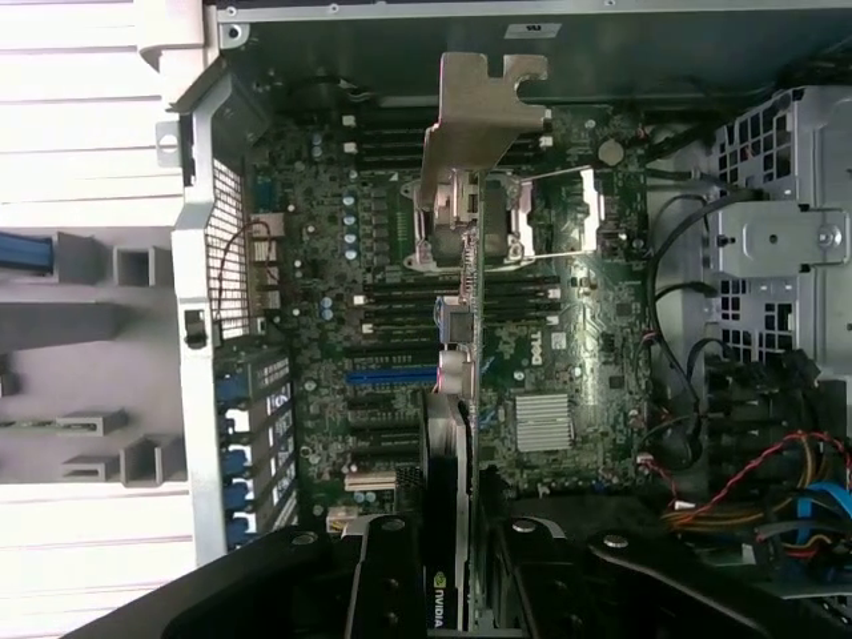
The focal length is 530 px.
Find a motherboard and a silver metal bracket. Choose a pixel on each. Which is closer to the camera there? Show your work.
Motherboard: pixel (563, 366), depth ≈ 41.6 cm
Silver metal bracket: pixel (764, 238), depth ≈ 33.4 cm
Compare the depths: 33.4 < 41.6
Closer: silver metal bracket
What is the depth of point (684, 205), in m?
0.422
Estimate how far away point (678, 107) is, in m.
0.417
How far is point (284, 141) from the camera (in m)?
0.403
